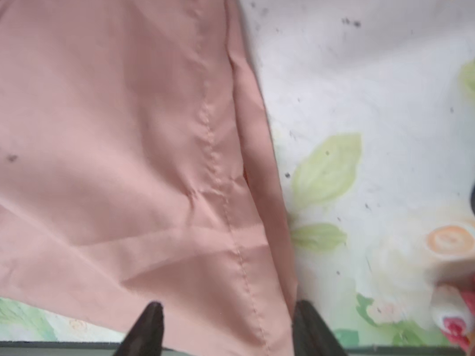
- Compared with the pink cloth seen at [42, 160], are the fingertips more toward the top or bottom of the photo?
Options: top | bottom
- bottom
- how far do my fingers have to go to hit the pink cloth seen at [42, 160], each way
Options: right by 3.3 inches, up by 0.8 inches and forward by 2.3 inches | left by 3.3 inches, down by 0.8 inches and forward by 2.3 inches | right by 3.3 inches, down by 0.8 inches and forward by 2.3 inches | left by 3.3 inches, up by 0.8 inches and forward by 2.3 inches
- left by 3.3 inches, up by 0.8 inches and forward by 2.3 inches
